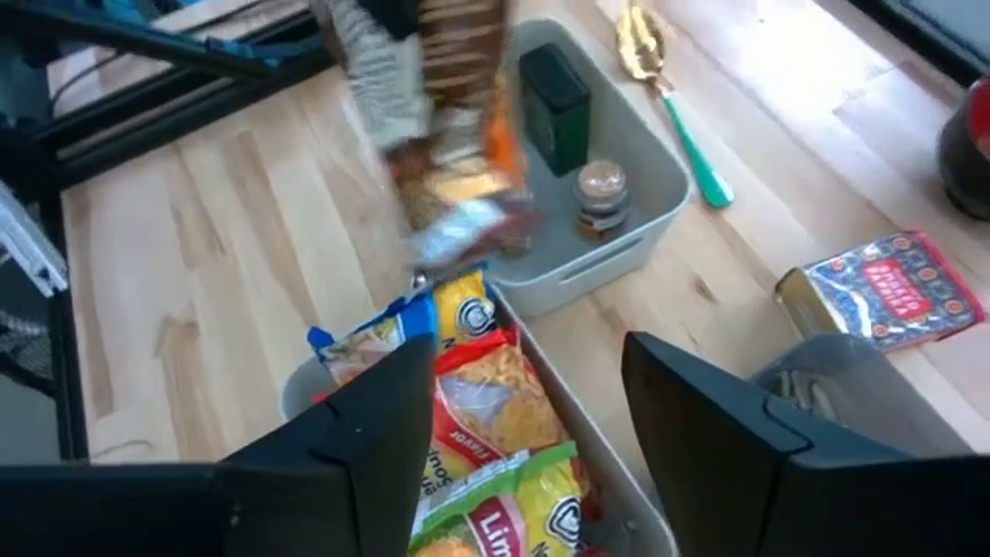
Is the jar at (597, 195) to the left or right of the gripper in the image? Right
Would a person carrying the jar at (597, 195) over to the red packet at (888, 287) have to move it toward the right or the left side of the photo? Right
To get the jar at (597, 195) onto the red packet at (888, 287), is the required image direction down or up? Down
